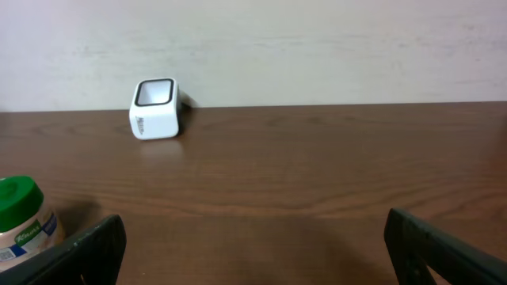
Question: left or right to line up w/ the jar located at (32, 233)?
Answer: Left.

Question: How far past the fingertips, in the pointing direction, is the jar located at (32, 233) in centimetres?
Answer: Approx. 12.5 centimeters.

